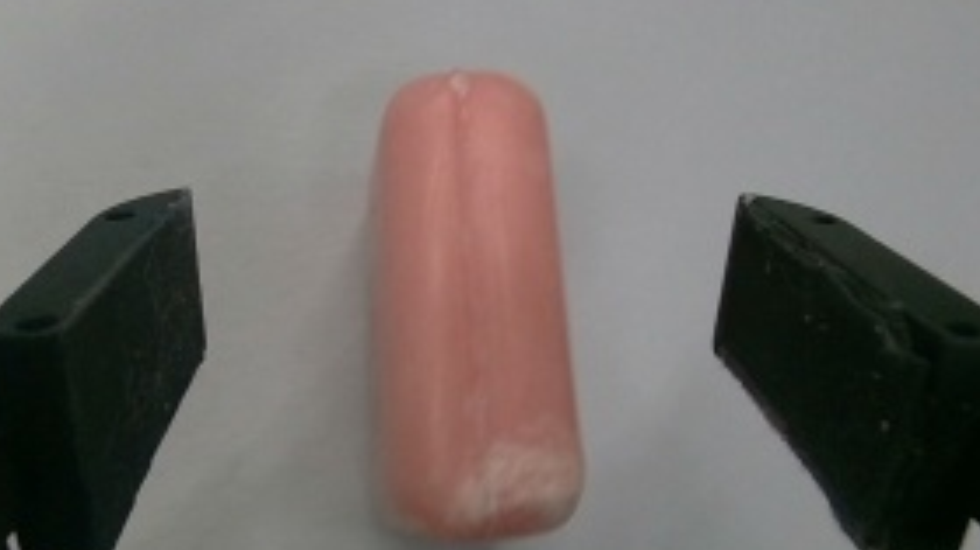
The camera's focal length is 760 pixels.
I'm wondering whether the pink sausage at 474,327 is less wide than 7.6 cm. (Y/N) Y
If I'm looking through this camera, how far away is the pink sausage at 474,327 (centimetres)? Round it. Approx. 11 cm
